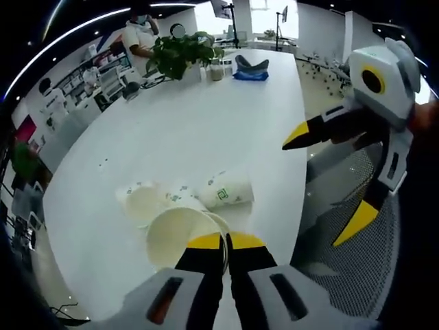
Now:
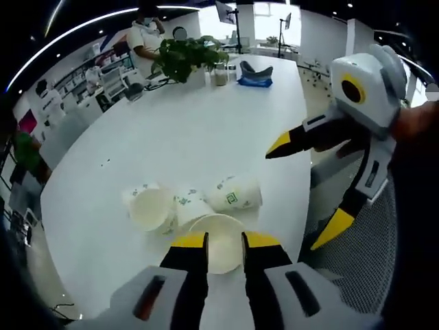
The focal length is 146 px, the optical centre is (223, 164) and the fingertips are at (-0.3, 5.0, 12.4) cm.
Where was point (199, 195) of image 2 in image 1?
[190, 192]
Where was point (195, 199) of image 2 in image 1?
[186, 195]
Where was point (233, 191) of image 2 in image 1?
[223, 187]
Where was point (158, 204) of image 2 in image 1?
[150, 202]
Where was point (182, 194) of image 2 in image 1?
[174, 191]
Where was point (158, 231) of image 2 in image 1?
[150, 228]
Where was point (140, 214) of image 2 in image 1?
[134, 212]
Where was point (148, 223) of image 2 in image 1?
[141, 220]
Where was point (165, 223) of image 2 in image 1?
[157, 220]
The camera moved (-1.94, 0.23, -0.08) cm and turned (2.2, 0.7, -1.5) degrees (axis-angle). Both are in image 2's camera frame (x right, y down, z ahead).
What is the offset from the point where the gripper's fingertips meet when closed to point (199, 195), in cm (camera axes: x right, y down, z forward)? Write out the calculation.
In image 1: (190, 192)
Lens distortion: small
With the camera's turn undone = (190, 192) rotated by (-2.2, -0.7, 1.5) degrees = (187, 197)
Disparity in x = 187 − 199 = -12 px
Pixels from centre = 187 − 223 = -36 px
Depth = (focal length × move right − pixels from centre × move ahead) ÷ disparity = (146 × (-1.94) − (-36) × (-0.08)) ÷ (-12) = (-283.24 − 2.88) ÷ (-12) = -286.12 ÷ (-12) = 23.8 cm
Right of the camera ≈ -4.0 cm
Down from the camera ≈ 5.2 cm
From the fingertips = (right, down, depth) − fingertips = (-4.0, 5.2, 23.8) − (-0.3, 5.0, 12.4) = (-3.7, 0.2, 11.4) cm
Is that point where the fingertips would close? no
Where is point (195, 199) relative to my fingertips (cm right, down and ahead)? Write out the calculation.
In image 1: (186, 195)
Lens distortion: small
With the camera's turn undone = (186, 195) rotated by (-2.2, -0.7, 1.5) degrees = (183, 200)
Disparity in x = 183 − 195 = -12 px
Pixels from centre = 183 − 223 = -40 px
Depth = (focal length × move right − pixels from centre × move ahead) ÷ disparity = (146 × (-1.94) − (-40) × (-0.08)) ÷ (-12) = (-283.24 − 3.2) ÷ (-12) = -286.44 ÷ (-12) = 23.9 cm
Right of the camera ≈ -4.7 cm
Down from the camera ≈ 5.8 cm
From the fingertips = (right, down, depth) − fingertips = (-4.7, 5.8, 23.9) − (-0.3, 5.0, 12.4) = (-4.4, 0.8, 11.5) cm
Is that point where the fingertips would close? no
